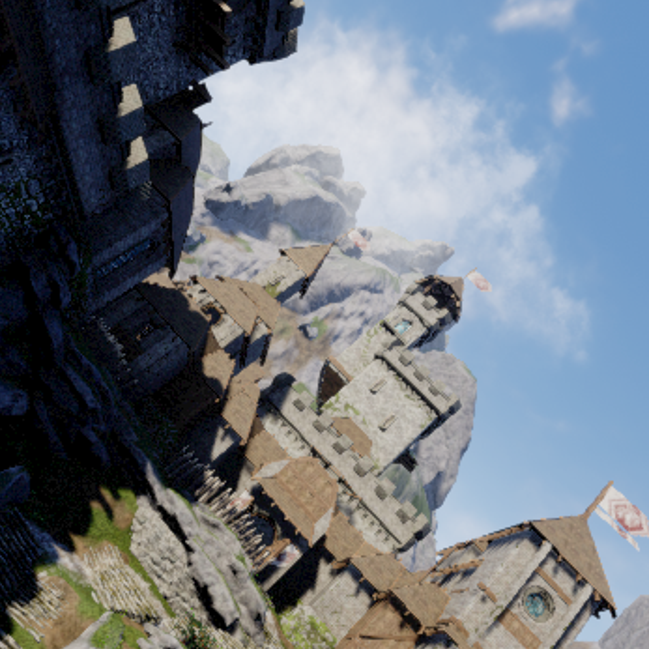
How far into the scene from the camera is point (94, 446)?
1224 inches

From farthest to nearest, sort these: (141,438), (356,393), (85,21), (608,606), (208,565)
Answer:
(356,393) → (608,606) → (141,438) → (208,565) → (85,21)

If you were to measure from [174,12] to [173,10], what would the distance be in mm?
182

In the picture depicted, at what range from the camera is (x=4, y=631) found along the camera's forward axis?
20.7 metres

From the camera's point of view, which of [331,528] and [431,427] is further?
[431,427]

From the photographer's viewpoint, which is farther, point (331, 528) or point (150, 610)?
point (331, 528)

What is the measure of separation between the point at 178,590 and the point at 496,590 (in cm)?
1954

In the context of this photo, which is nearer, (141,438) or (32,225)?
(32,225)

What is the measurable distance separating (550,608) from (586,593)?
2.45 m

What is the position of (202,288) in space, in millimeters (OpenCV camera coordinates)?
(-10304, -2895, 49525)

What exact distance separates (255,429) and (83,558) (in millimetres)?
21631

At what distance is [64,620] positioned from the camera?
2298 centimetres

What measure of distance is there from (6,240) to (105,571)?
1624cm

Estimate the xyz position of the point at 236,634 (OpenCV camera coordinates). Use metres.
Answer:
(-4.84, 16.77, 31.75)

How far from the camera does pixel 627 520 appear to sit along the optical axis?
145ft

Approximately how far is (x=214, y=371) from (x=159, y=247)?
488 inches

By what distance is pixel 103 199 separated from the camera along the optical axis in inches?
1063

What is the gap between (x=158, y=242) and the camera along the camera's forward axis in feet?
110

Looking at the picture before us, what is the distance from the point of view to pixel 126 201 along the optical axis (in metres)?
27.9

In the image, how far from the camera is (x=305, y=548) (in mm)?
41847

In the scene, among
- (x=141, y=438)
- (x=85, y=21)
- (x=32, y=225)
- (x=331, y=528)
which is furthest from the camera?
(x=331, y=528)

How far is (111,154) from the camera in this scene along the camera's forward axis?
25237 millimetres

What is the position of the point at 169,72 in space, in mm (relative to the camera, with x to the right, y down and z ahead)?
(-8698, -13915, 32973)
